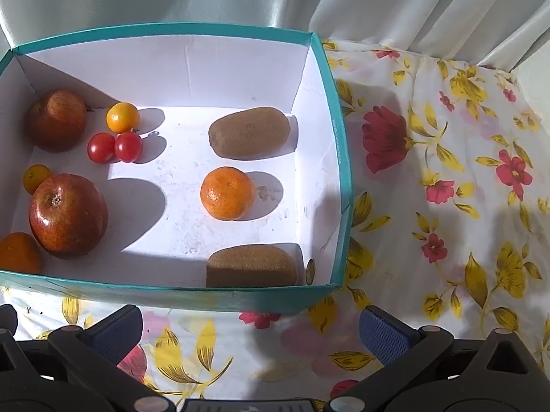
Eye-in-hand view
Operator: After an up-down flip of the picture, where would the kiwi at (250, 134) sit relative to the red tomato at (129, 144): right or left?
Robot: right
Operator: If the arm is centered on the red tomato at (129, 144) and needs to be centered on the orange fruit at (226, 190), does it move left or right in the camera view?
Robot: right
Operator: Left or right: which direction should I push the teal box at (186, 75) to widen its gap from the photo's centre line?
Robot: left
Operator: If the teal box at (186, 75) were nudged toward the picture's centre line, which way would it travel, right or left?
Robot: right
